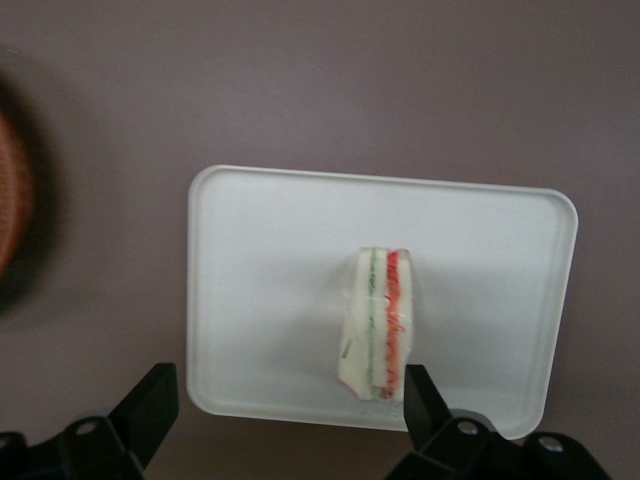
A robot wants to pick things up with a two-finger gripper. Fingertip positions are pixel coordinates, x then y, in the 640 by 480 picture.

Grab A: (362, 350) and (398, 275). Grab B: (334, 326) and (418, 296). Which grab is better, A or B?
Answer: B

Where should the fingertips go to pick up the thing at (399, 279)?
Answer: [[337, 316], [418, 332]]

